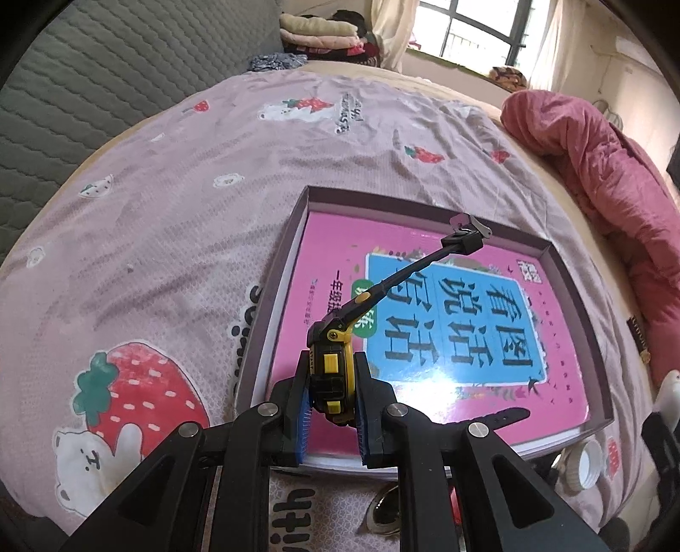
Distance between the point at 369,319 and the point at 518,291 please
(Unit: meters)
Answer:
Approximately 0.168 meters
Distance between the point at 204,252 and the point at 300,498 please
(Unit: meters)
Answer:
Approximately 0.196 meters
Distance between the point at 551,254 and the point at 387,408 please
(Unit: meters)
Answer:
Approximately 0.307 meters
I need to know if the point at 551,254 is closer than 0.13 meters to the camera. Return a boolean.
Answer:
False
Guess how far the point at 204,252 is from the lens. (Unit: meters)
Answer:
Approximately 0.200 meters
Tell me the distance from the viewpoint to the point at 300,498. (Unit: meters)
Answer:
Approximately 0.112 meters
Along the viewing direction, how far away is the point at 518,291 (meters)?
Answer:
Approximately 0.221 meters
